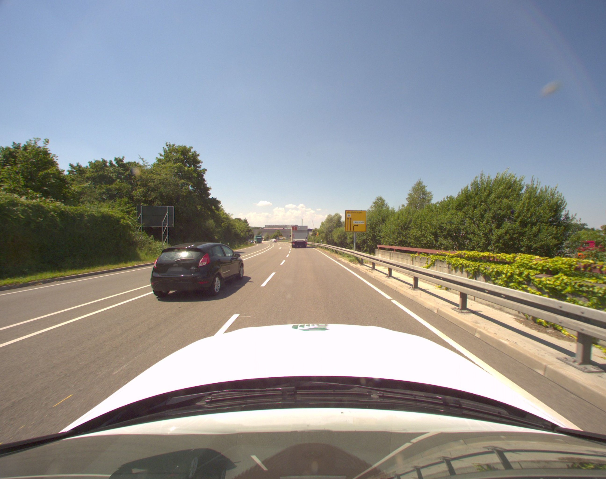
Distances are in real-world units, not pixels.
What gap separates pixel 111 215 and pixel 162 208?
568cm

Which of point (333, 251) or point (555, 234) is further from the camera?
point (333, 251)

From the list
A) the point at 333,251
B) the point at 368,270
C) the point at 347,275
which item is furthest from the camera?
the point at 333,251

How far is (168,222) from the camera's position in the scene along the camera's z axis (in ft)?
64.3

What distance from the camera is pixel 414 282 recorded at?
7.65 meters

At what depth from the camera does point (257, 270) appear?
1149 centimetres

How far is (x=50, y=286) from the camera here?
310 inches

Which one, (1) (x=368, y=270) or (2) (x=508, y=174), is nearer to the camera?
(1) (x=368, y=270)

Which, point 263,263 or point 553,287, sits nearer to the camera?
point 553,287

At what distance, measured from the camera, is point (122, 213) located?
15051mm

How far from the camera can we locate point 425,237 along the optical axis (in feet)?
68.8

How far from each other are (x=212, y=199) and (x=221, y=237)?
56.4 ft

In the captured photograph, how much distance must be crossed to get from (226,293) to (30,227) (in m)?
10.9

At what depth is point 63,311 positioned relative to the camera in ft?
16.3

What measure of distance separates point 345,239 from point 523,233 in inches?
1738

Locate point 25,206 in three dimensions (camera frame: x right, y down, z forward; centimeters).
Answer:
(-1233, -135, 992)

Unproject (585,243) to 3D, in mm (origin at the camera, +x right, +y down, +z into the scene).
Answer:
(16859, 333, 13757)

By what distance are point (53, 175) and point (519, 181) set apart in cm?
2989

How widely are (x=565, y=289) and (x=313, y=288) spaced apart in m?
5.18

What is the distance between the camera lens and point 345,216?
936 inches

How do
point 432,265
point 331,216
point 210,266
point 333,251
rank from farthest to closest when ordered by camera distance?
1. point 331,216
2. point 333,251
3. point 432,265
4. point 210,266

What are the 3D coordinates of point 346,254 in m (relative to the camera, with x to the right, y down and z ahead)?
(3.00, 1.18, 17.15)

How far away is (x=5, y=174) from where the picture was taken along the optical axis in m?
12.3
